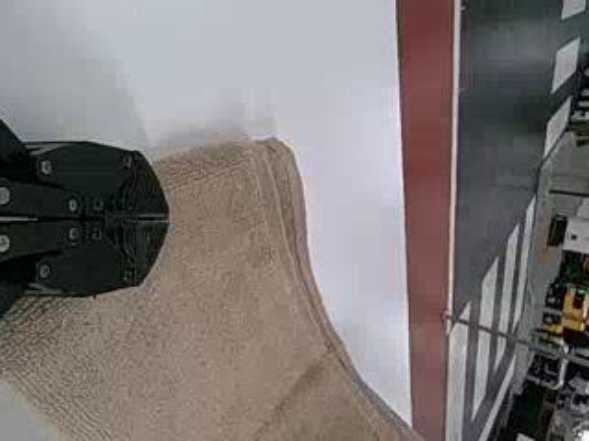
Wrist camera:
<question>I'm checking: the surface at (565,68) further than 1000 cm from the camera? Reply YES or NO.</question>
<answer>NO</answer>
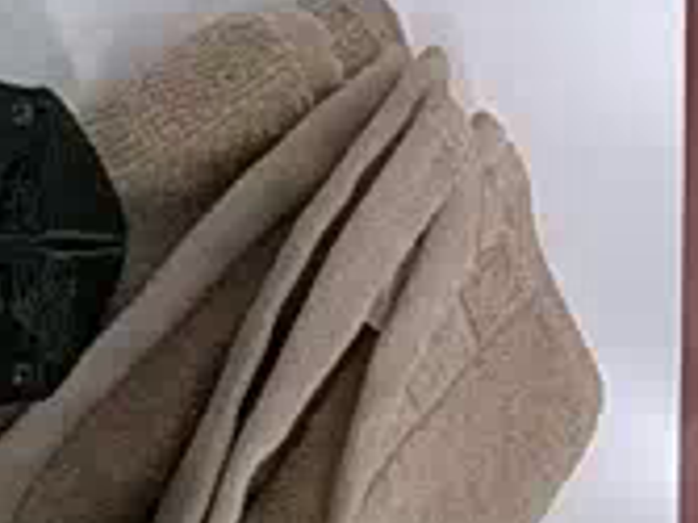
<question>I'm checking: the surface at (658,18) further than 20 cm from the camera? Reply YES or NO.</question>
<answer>YES</answer>
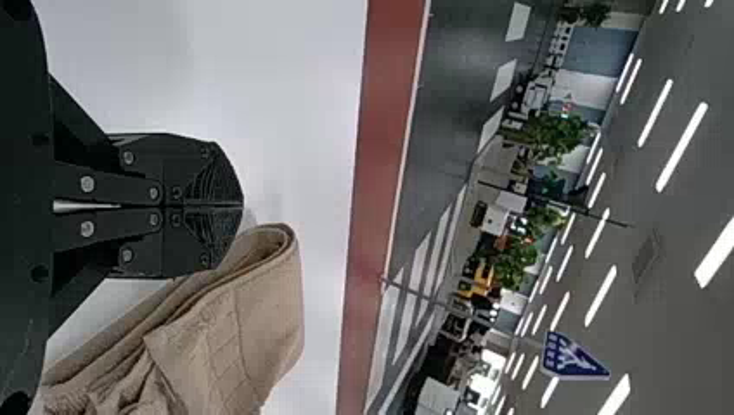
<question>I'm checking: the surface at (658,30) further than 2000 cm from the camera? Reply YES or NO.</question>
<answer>NO</answer>
